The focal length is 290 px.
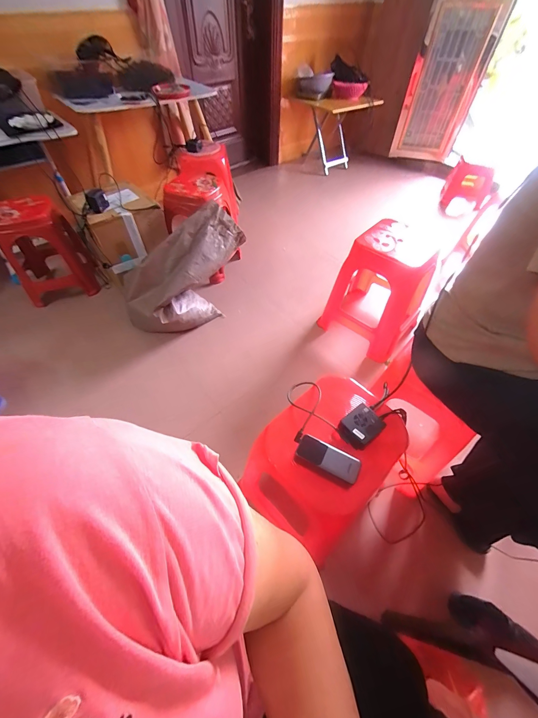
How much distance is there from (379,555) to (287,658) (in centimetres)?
84.1

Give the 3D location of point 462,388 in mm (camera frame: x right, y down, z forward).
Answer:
(582, 90, 870)

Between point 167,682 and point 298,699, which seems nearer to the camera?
point 167,682

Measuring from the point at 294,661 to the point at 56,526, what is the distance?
0.25 meters

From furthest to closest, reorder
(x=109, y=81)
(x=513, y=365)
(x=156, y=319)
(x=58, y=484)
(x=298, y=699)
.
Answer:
(x=109, y=81)
(x=156, y=319)
(x=513, y=365)
(x=298, y=699)
(x=58, y=484)

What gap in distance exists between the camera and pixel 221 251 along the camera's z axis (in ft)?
4.43

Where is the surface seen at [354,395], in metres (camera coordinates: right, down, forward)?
(0.216, 0.091, 0.727)

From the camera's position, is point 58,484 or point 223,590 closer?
point 58,484

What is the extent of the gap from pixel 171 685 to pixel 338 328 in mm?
1367

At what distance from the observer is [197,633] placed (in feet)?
0.54

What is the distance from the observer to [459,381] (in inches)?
34.20

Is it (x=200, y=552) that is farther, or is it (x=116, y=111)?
(x=116, y=111)

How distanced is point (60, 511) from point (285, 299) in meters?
1.92

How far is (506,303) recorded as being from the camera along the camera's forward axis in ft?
1.72

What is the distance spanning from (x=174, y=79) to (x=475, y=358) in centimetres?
203.9

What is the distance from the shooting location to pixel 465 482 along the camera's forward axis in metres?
0.90

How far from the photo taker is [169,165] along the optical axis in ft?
6.00

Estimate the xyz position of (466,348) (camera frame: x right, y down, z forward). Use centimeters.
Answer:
(41.7, -2.1, 60.9)

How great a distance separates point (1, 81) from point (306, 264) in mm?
1562

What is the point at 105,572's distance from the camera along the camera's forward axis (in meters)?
0.13

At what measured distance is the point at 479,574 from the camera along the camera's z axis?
88.6 centimetres

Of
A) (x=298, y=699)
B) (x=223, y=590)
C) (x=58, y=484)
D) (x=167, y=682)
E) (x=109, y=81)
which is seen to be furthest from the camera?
(x=109, y=81)

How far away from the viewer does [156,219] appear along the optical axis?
135.0cm
